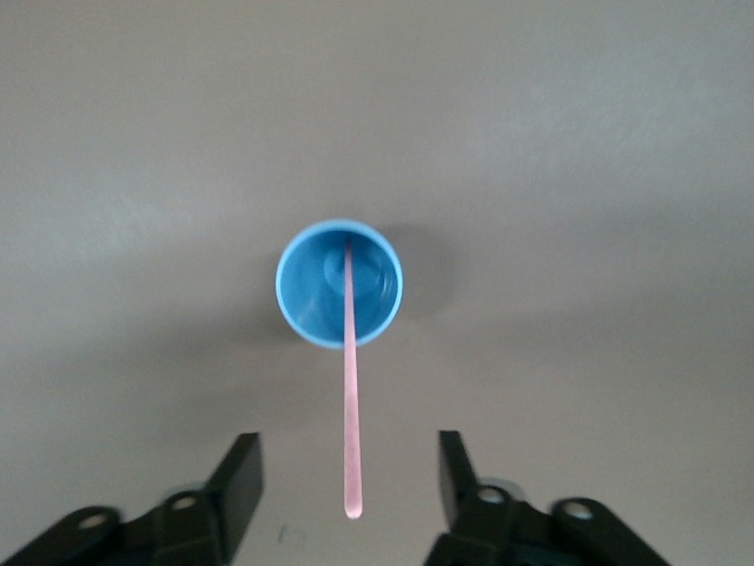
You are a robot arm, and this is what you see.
Query: Ignoring left-right and up-down, how far ahead of the fingers along the gripper's pointing direction is the cup located at x=308, y=289?
Result: 181 mm
Query: Ignoring left-right and up-down, how far ahead of the fingers along the gripper's pointing direction is the chopstick located at x=351, y=400?
Result: 61 mm
Query: how do i move the hand so it points straight at the cup located at x=308, y=289, left/right and up/down
Result: 41 mm left, 36 mm up
